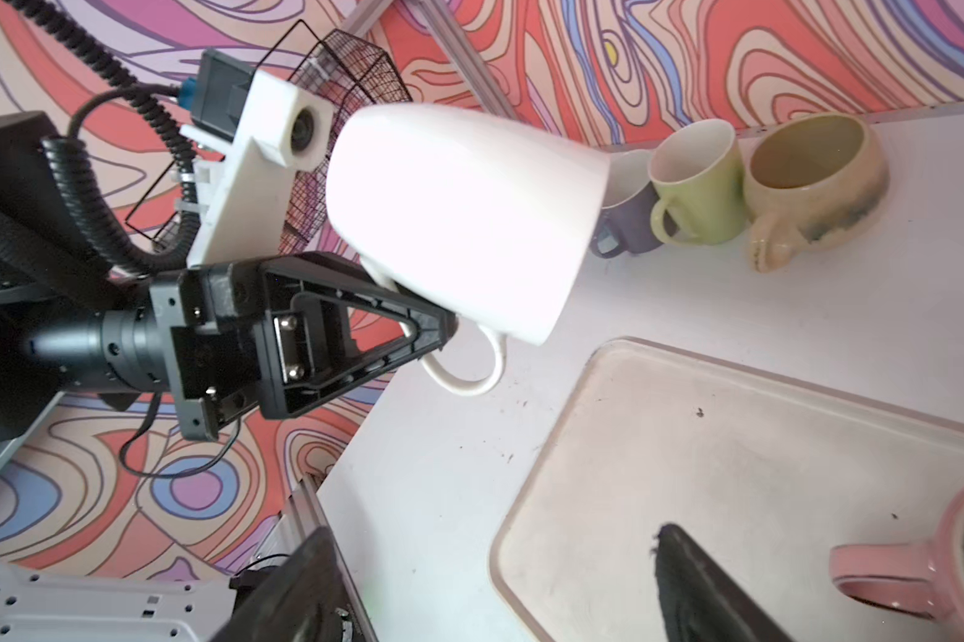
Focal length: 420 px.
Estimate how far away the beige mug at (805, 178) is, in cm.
35.9
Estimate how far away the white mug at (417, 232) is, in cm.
16.5
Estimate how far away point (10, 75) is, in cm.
46.4
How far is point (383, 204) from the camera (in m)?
0.159
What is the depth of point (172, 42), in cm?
53.5
